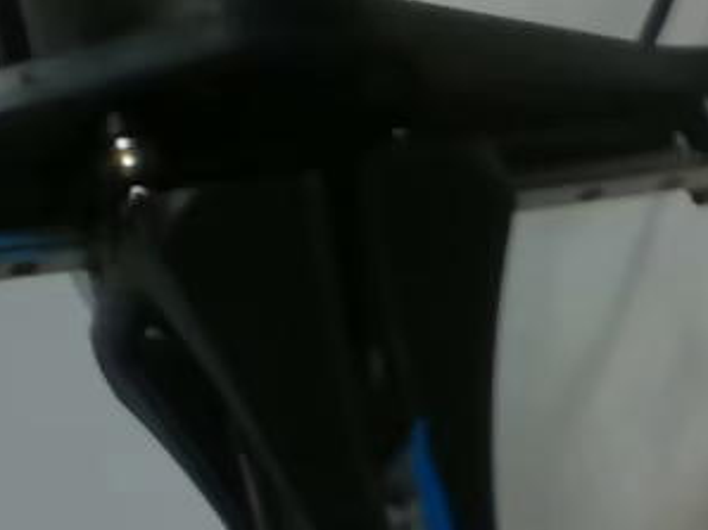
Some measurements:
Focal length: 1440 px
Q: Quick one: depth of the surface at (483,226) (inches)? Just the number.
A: 7.9
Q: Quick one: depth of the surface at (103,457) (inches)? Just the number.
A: 23.9
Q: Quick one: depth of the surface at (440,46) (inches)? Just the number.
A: 8.3
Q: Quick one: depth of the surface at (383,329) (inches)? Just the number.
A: 7.5
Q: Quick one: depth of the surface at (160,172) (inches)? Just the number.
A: 7.5
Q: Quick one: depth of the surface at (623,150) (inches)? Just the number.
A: 9.2
